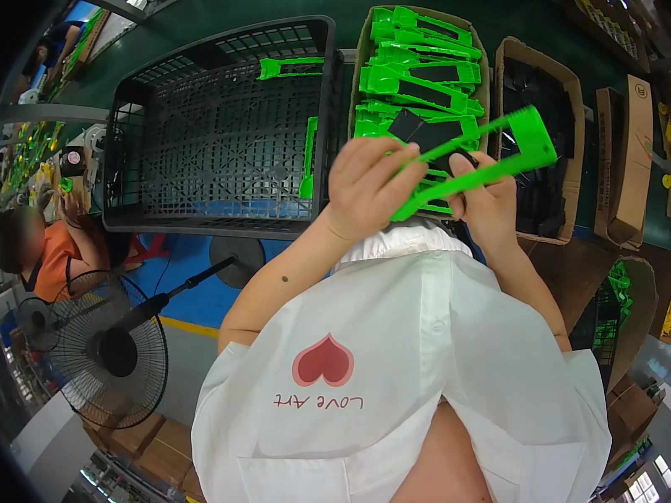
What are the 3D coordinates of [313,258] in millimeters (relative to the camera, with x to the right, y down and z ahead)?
(-24, 8, 284)

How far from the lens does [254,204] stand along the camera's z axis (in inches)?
21.15

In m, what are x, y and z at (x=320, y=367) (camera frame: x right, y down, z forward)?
(-0.013, 0.088, 0.183)

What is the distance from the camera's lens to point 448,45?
0.327 meters

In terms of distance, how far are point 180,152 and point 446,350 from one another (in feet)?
2.266

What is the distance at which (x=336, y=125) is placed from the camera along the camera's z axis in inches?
18.66

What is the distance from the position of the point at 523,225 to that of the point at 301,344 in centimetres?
47.7

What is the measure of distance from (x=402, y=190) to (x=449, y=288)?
0.092m

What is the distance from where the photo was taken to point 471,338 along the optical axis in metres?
0.184

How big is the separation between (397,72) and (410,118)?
192 millimetres

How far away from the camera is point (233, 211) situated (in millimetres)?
545

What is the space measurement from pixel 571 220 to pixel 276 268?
58.3 centimetres

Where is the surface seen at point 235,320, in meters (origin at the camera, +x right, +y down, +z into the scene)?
(-0.126, 0.084, 0.300)

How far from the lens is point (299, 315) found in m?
0.238

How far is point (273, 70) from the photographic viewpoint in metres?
0.455

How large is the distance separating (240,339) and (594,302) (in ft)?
2.810

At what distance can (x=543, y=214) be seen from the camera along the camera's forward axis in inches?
15.65

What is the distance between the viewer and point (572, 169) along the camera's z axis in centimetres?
36.8
